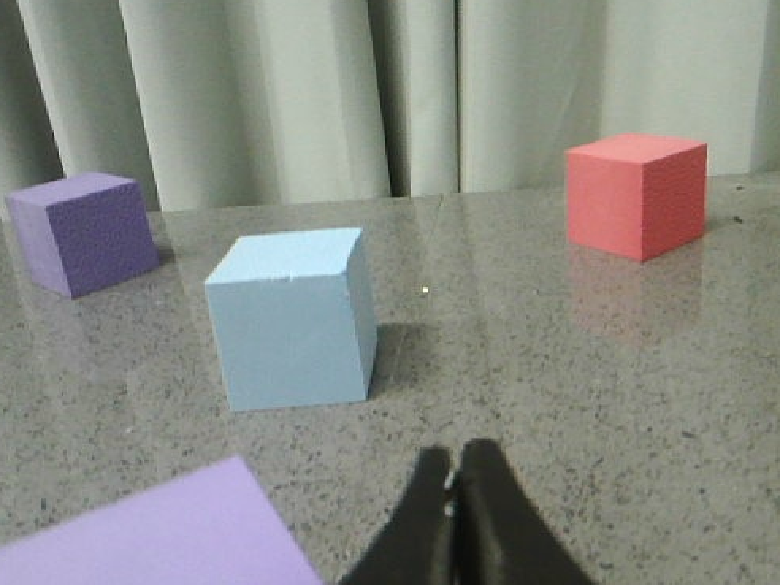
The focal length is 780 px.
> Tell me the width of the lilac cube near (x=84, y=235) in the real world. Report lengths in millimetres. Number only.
79
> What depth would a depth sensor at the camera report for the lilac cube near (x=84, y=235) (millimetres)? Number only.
482
